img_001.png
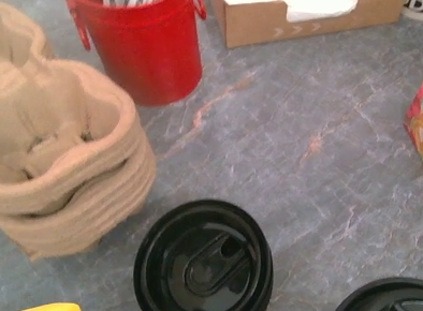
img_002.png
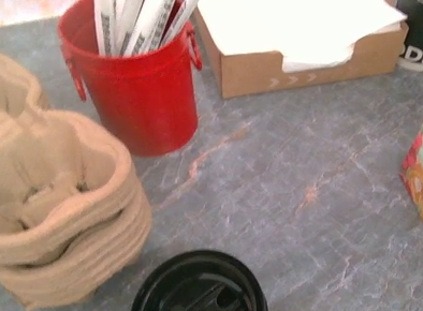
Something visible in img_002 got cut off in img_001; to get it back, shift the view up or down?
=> Up.
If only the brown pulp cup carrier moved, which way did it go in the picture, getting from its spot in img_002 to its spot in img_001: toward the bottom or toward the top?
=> Toward the top.
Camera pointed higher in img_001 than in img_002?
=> No.
